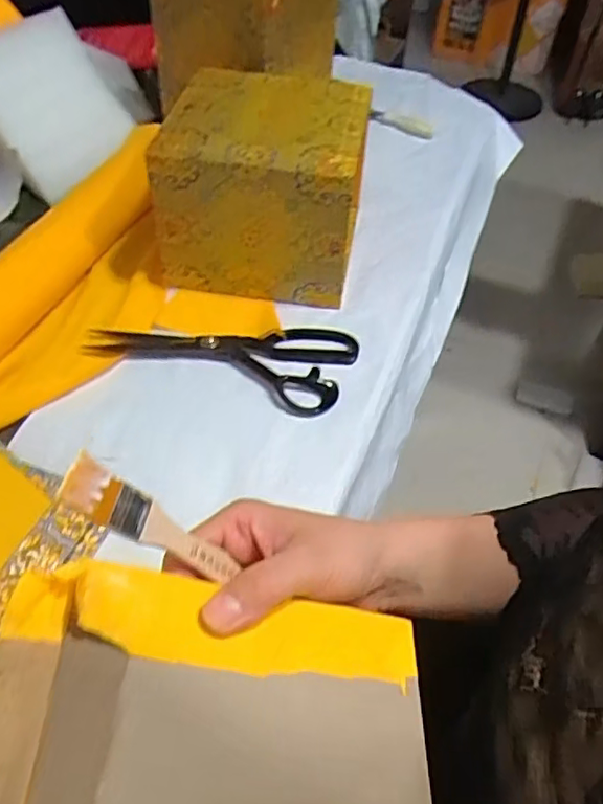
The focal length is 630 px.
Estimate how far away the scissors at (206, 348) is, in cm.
57.7
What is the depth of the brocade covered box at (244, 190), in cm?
63.4
